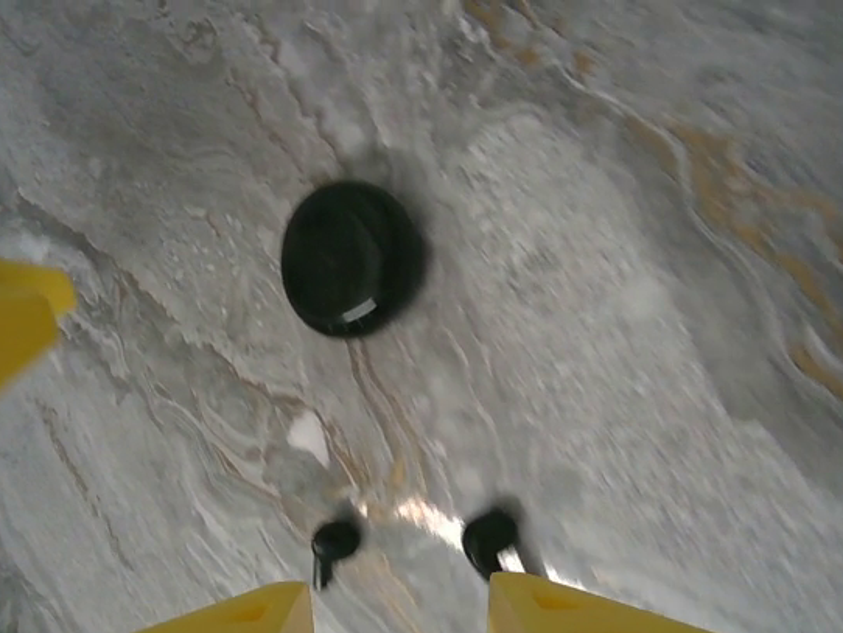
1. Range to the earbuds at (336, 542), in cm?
21.3 cm
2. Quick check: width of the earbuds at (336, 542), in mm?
14 mm
